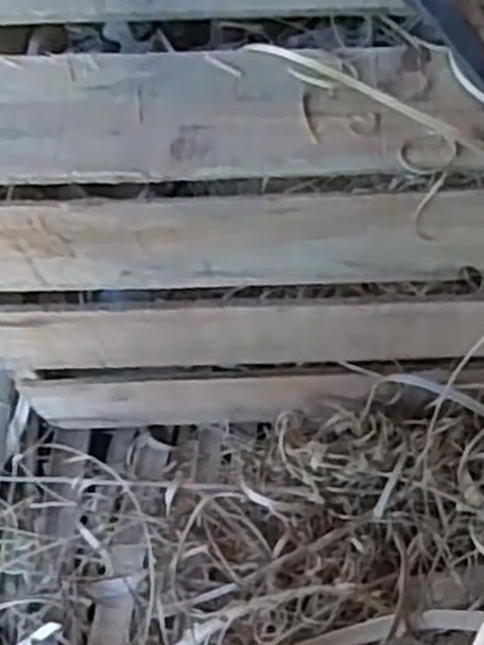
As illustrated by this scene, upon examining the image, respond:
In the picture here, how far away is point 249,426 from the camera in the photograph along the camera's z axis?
0.85 m

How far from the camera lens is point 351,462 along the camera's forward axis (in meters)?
0.70

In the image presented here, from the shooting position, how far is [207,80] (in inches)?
21.79

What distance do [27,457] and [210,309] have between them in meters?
0.32

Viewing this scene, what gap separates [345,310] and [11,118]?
0.822 feet

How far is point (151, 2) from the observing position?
1.912 ft

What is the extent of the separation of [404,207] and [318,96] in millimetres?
86

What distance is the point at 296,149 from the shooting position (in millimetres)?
516

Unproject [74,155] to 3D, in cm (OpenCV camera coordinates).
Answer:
(-9.6, -9.6, 53.8)

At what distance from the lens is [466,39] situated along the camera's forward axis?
518 mm

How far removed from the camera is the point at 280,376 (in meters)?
0.76

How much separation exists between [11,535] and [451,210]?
1.738 ft

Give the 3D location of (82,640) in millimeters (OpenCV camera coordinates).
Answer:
(-143, 288, 761)

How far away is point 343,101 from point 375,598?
1.276 feet

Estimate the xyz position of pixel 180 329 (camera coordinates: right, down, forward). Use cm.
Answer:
(-4.4, 0.8, 66.9)

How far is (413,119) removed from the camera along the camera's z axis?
1.681 feet

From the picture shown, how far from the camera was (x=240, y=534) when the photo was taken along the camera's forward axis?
740 mm

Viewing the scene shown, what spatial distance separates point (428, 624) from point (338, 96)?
370 mm
